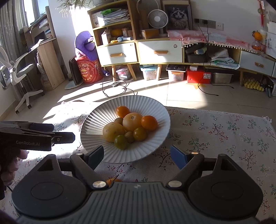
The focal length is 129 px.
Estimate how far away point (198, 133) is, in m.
0.277
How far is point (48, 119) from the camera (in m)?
0.988
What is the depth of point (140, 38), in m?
0.936
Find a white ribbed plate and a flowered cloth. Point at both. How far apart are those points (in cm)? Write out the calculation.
White ribbed plate: at (96, 120), depth ~ 32.2 cm
Flowered cloth: at (215, 134), depth ~ 26.3 cm
Gap across the image ~ 29.4 cm
Depth gap = 32.2 - 26.3 = 5.9 cm
Distance = sqrt(gap across the image**2 + depth gap**2) = sqrt(29.4**2 + 5.9**2) = 30.0 cm
